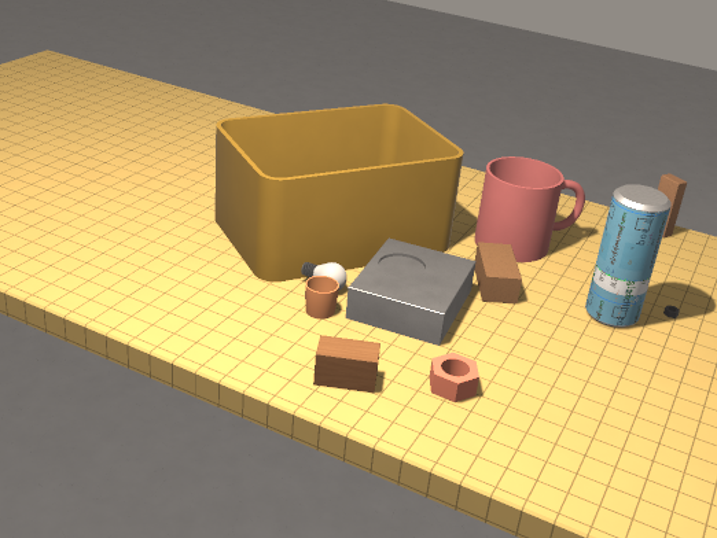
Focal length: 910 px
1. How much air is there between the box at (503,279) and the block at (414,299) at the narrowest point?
9 millimeters
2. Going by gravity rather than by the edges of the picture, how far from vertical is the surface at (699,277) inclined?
90 deg
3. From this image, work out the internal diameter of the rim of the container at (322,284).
29 millimeters
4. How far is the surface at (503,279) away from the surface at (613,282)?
105 millimeters
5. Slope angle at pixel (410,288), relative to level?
0 deg
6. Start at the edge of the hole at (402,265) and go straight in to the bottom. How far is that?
3 millimeters
